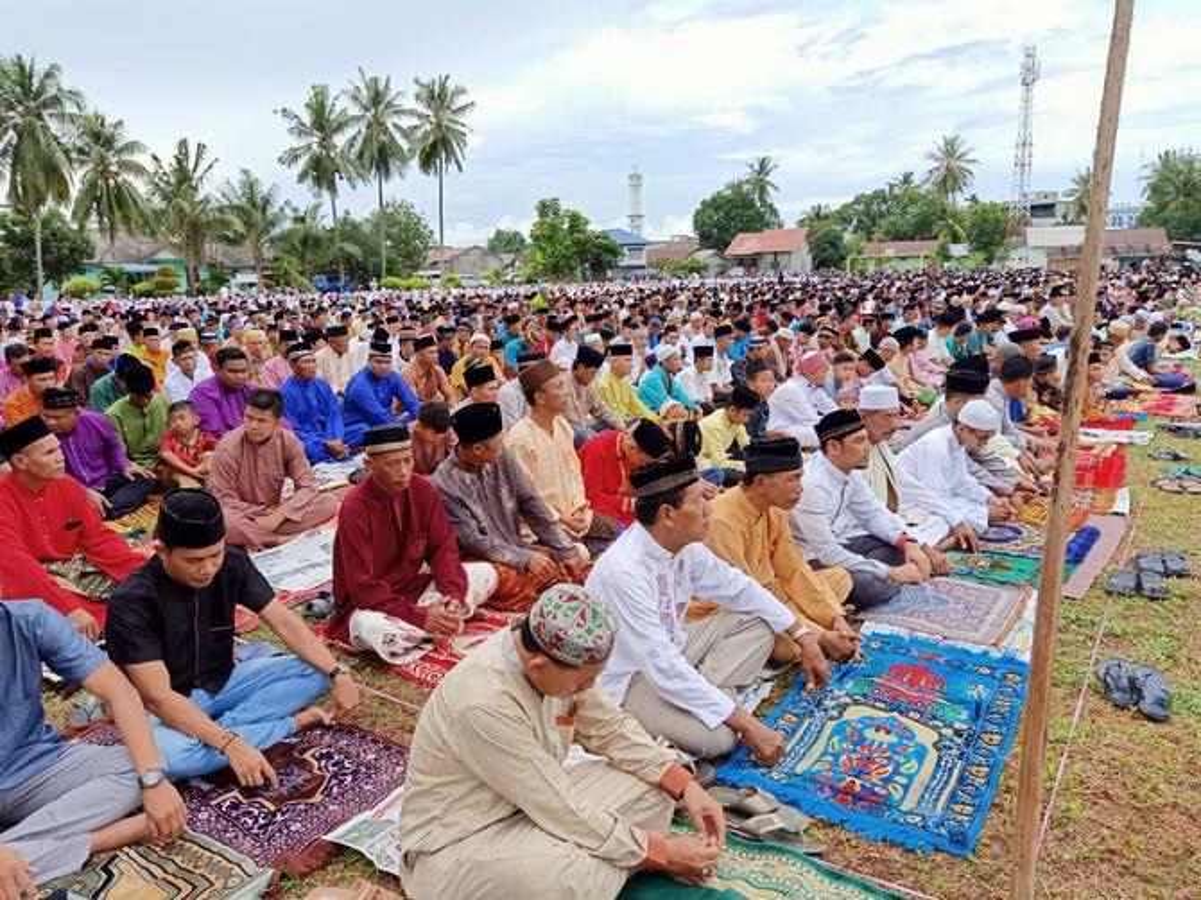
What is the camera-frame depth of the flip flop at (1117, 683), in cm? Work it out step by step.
Opposite edges: (1119, 658), (1119, 708)
True size across the line of sight ~ 20.7 cm
Apparent size = 708 - 658 = 50 px
Focal length ~ 880 px
Distance from the camera = focal length * true size / apparent size = 880 * 20.7 / 50 = 364.3 cm
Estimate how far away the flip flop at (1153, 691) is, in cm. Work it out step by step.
Opposite edges: (1147, 665), (1157, 722)
True size across the line of sight ~ 23.1 cm
Apparent size = sqrt((1157 - 1147)**2 + (722 - 665)**2) = 58 px
Distance from the camera = focal length * true size / apparent size = 880 * 23.1 / 58 = 350.5 cm
